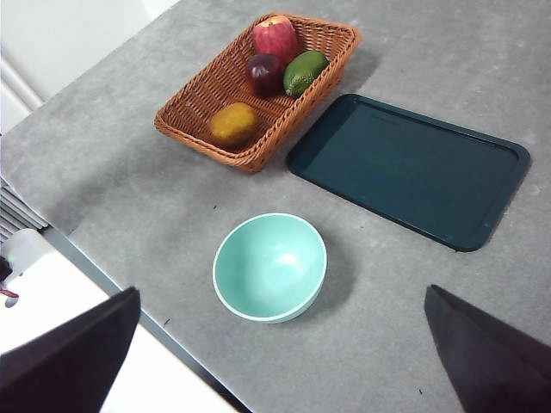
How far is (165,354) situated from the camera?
0.42 metres

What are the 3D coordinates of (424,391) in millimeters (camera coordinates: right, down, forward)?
(127, 167, 349)

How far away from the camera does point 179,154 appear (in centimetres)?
58.9

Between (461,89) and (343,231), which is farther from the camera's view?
(461,89)

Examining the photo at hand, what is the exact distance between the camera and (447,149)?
0.49m

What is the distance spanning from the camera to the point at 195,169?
0.57m

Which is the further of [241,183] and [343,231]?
[241,183]

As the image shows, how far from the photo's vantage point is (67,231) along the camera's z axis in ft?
1.79

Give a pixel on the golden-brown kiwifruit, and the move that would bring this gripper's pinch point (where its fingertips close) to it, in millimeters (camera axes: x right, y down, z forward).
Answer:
(233, 125), offset (-67, -140, 408)

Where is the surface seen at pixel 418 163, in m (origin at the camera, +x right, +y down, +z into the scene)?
(0.170, -0.052, 0.485)

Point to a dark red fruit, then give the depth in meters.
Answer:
[264,72], 0.561 meters

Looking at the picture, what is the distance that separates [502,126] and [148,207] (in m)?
0.48

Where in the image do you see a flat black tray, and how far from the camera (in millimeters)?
(409, 168), 484 millimeters

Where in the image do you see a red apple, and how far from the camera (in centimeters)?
(275,36), 58.6 centimeters

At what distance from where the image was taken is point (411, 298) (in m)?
0.40

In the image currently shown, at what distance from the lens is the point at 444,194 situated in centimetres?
45.4

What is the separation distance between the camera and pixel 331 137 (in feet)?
1.78

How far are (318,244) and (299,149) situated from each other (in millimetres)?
184

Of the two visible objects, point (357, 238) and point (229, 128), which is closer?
point (357, 238)

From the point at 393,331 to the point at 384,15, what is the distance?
550mm

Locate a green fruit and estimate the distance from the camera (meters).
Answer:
(306, 72), 0.548 meters

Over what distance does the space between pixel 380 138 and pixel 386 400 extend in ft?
1.04
